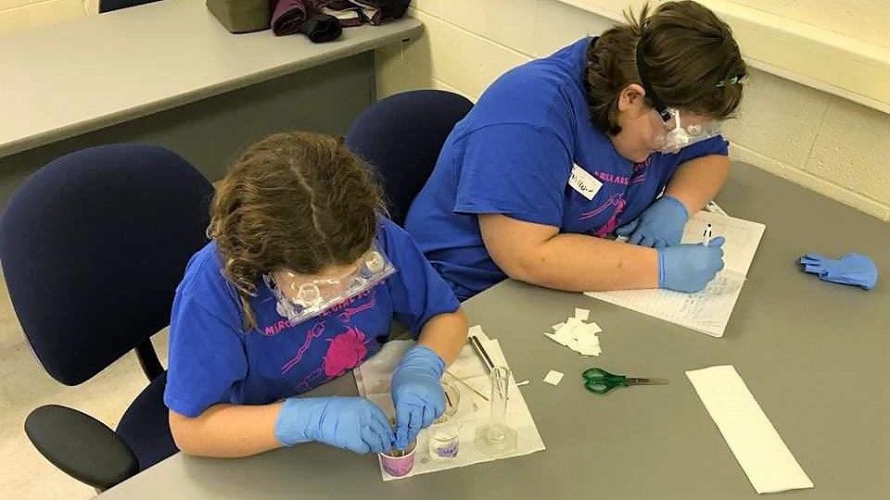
Input: The scissors or the spot at (767, 140), farther from camera? Format: JSON
Output: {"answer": "spot at (767, 140)"}
Input: So how much further back is the spot at (807, 140) than the blue latex glove @ (335, 423), then? I need it in feet. Format: JSON
Output: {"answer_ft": 2.4}
Input: i need the depth for the spot at (757, 111)
I need it in feet. Format: JSON
Output: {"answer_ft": 7.9}
